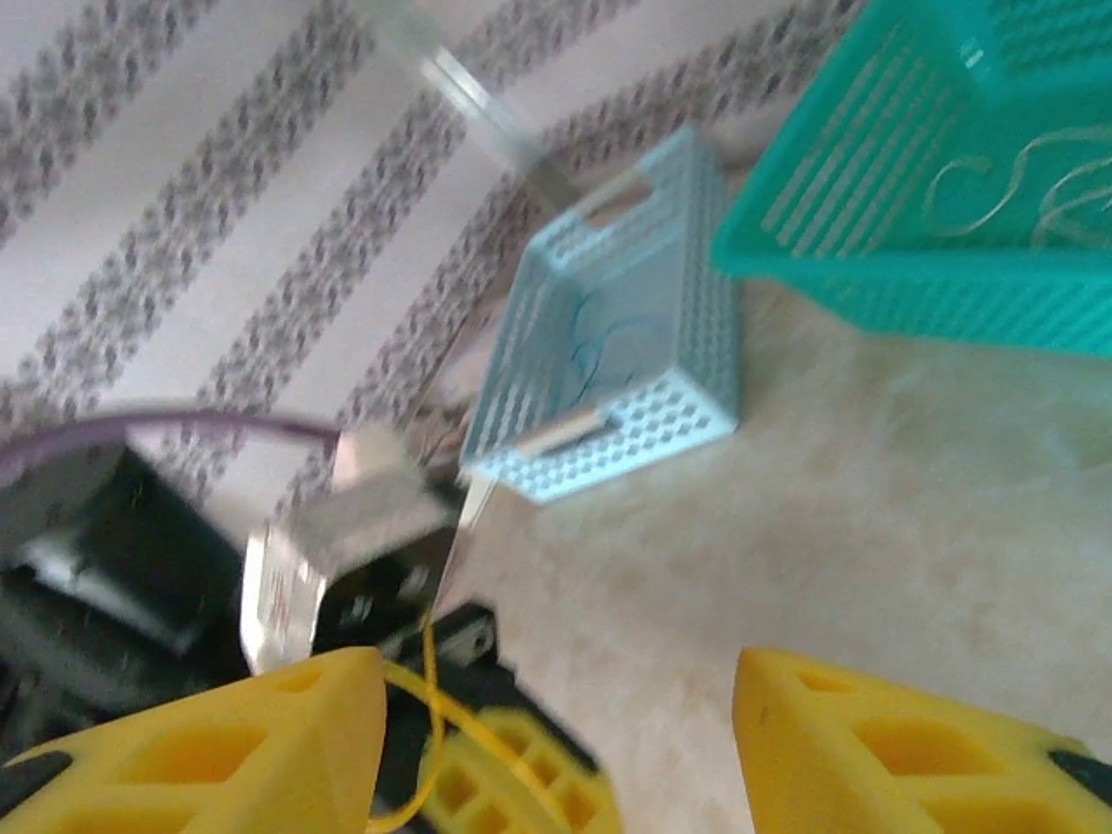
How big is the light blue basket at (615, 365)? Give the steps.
Real size ≈ 30.7 cm
Edge pixels: (584, 487), (694, 130)
Size in pixels = sqrt((694 - 584)^2 + (487 - 130)^2) = 374 px
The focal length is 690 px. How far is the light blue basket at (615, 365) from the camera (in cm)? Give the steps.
Depth = focal length * real size / size in pixels = 690 * 30.7 / 374 = 56.6 cm
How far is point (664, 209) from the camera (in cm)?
63.7
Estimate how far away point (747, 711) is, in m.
0.088
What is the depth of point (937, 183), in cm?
43.9
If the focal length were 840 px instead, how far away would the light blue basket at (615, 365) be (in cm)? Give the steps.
Depth = focal length * real size / size in pixels = 840 * 30.7 / 374 = 69.0 cm
